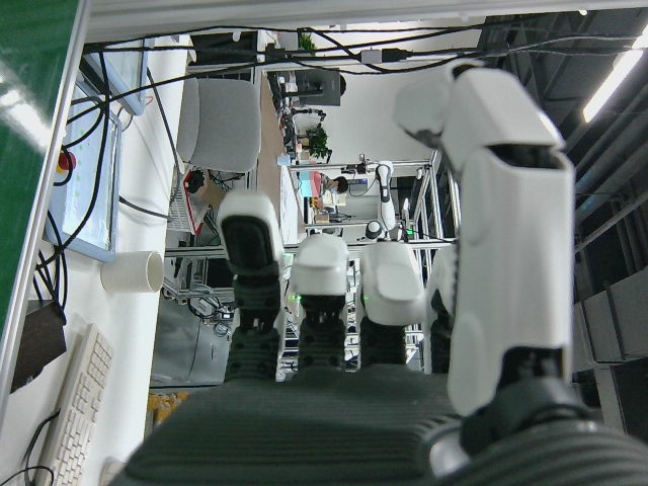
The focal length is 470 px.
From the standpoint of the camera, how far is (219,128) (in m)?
1.761

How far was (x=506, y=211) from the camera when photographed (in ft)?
0.321

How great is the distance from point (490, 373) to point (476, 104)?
6.0 centimetres

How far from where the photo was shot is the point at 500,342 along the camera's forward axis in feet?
0.323

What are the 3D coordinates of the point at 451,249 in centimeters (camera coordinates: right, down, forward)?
(4.8, 0.1, 18.0)

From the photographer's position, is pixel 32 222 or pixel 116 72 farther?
pixel 116 72

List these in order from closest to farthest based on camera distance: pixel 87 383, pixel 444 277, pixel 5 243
pixel 444 277 < pixel 5 243 < pixel 87 383

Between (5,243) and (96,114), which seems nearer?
(5,243)

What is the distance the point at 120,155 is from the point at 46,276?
31.8 centimetres

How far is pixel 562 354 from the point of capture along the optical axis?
98 millimetres

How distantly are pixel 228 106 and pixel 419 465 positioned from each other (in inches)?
72.08

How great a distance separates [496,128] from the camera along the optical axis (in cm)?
10.2

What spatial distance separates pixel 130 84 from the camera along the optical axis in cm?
83.8

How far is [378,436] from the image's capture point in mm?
98

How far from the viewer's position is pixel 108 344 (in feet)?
2.770

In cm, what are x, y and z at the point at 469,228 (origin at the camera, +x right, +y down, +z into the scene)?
(3.2, -0.4, 10.4)

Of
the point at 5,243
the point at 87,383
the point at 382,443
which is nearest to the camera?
the point at 382,443

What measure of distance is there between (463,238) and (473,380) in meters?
0.032

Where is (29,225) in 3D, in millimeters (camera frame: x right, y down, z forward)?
(-186, -13, 296)

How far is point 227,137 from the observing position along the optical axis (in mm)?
1760

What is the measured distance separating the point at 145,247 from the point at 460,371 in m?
1.040

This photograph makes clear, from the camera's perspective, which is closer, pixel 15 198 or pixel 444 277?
pixel 444 277
